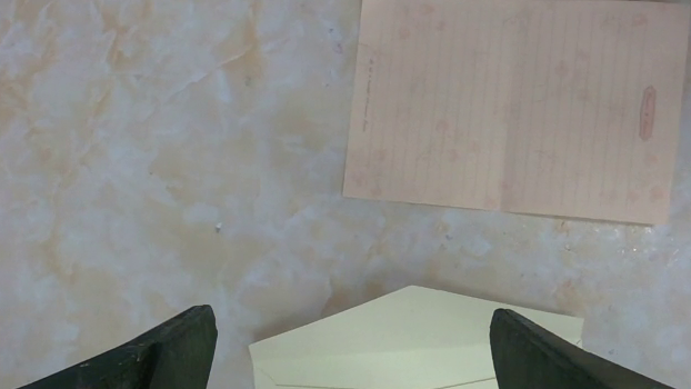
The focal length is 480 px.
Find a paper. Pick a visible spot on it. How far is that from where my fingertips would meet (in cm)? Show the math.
Where the fingertips would meet: at (349, 322), depth ≈ 14.9 cm
Paper: at (516, 110), depth ≈ 31.6 cm
Ahead = object depth − fingertip depth = 31.6 − 14.9 = 16.7 cm
Right of the fingertips ≈ 11.0 cm
Down from the fingertips ≈ -11.8 cm
Distance = √(ahead² + right² + down²) = √(16.7² + 11.0² + (-11.8)²) = 23.2 cm
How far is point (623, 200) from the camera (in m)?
0.310
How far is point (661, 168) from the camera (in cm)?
31.0
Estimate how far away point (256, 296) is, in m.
0.329
